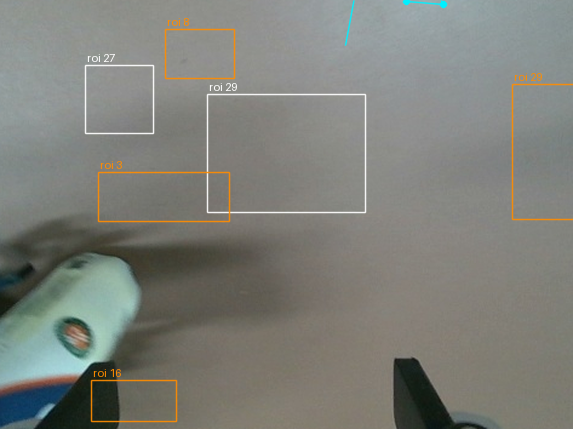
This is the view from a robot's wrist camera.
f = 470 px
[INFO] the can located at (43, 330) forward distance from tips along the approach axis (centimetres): 11.8
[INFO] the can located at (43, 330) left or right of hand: left
